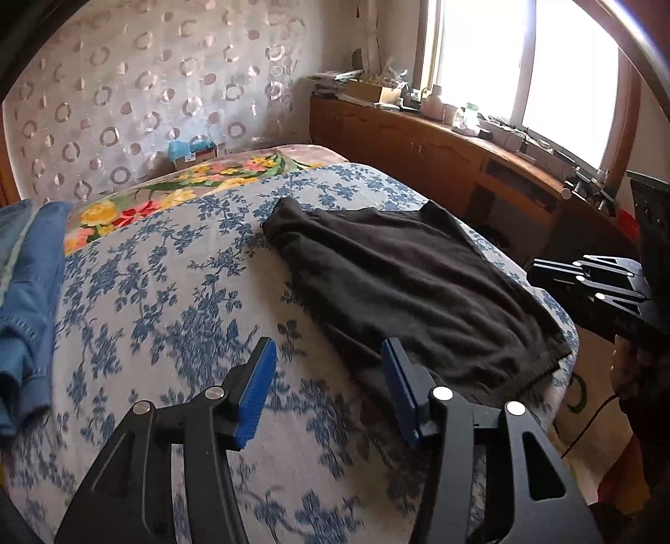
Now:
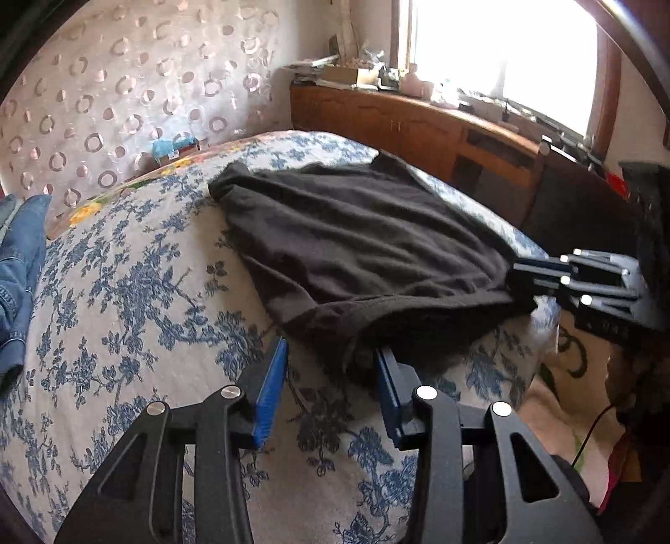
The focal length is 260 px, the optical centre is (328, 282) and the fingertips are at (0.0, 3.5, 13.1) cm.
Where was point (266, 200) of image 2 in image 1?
[338, 259]
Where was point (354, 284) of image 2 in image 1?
[428, 358]
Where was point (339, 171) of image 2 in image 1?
[395, 222]
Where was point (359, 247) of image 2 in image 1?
[429, 317]
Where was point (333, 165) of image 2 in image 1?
[384, 210]
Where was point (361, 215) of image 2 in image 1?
[428, 282]
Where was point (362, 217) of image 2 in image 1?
[429, 284]
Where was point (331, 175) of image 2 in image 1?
[388, 226]
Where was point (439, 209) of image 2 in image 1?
[487, 274]
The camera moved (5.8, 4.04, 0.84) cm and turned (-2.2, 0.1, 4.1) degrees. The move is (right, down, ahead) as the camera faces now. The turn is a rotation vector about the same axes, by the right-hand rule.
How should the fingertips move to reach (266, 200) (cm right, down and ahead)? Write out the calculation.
Same point in image 1: (338, 259)
Lens distortion: small
Without the rotation = (338, 259) rotated by (2.2, -0.1, -4.1) degrees = (336, 248)
Disparity in x = 336 - 266 = 70 px
Pixels from centre = 336 - 328 = 8 px
Depth = (focal length * move right - pixels from centre * move ahead) / disparity = (260 * 5.8 - 8 * 0.84) / 70 = (1508 - 6.72) / 70 = 1501.28 / 70 = 21.4 cm
Right of the camera ≈ -5.4 cm
Down from the camera ≈ -7.1 cm
From the fingertips = (right, down, depth) - fingertips = (-5.4, -7.1, 21.4) - (0.0, 3.5, 13.1) = (-5.4, -10.6, 8.3) cm
Would closing now pinch that exact spot? no
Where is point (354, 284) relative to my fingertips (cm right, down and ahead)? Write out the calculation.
Same point in image 1: (428, 358)
Lens distortion: too large to triangulate
Estimated depth ≈ 15.8 cm
Right of the camera = (x - centre x) * depth / focal length = (354 - 328) * 15.8 / 260 = 1.6 cm
Down from the camera = (y - centre y) * depth / focal length = (284 - 282) * 15.8 / 260 = 0.1 cm
From the fingertips = (right, down, depth) - fingertips = (1.6, 0.1, 15.8) - (0.0, 3.5, 13.1) = (1.6, -3.4, 2.7) cm
Would closing now pinch that exact spot? no
